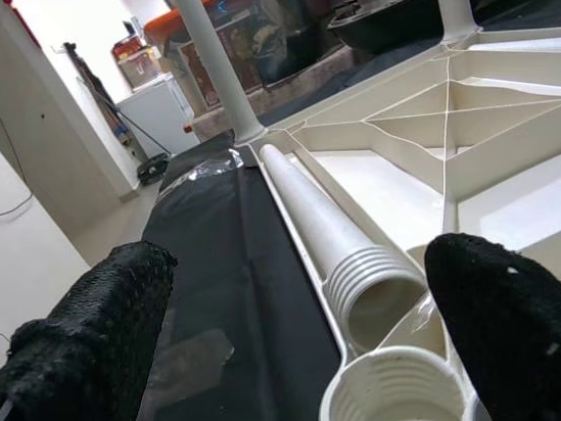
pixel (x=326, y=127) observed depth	49.4 cm
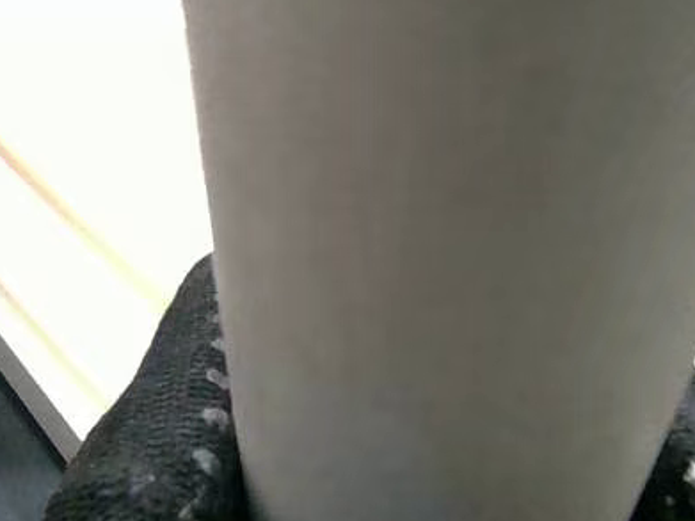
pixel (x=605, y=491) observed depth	5.6 cm
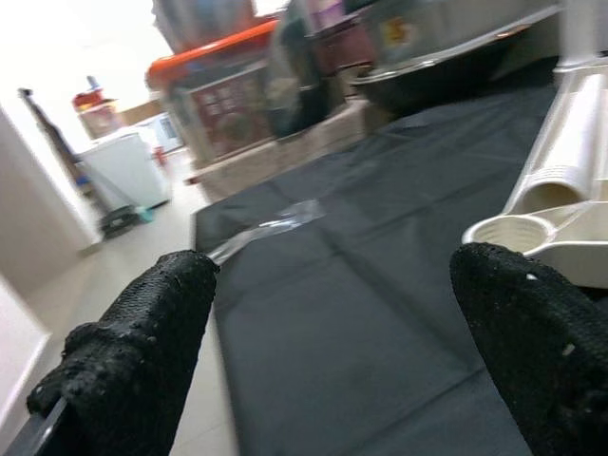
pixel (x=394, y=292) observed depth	31.3 cm
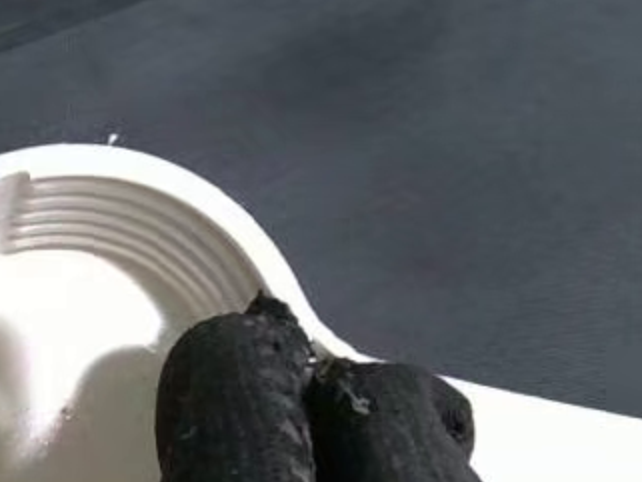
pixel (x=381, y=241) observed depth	20.7 cm
